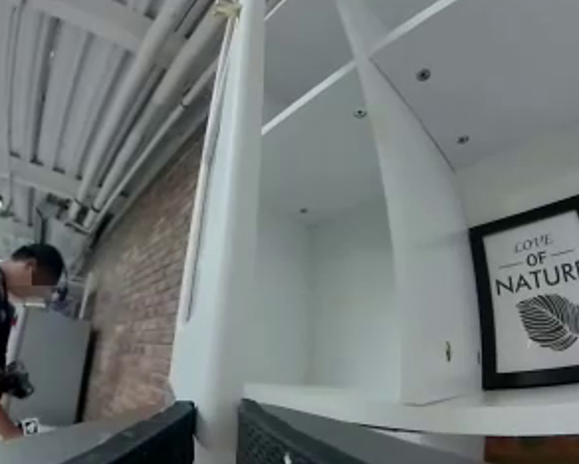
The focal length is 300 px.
* **point x=425, y=240 depth (from camera):** 8.9 in
* **point-to-point distance the door at x=227, y=213–point x=22, y=40:** 86.7 in
* **camera range to the door at x=227, y=213:** 4.8 in
* **depth reading for point x=165, y=205:** 60.6 in
* **point x=22, y=40 distance from viewpoint:** 47.3 in
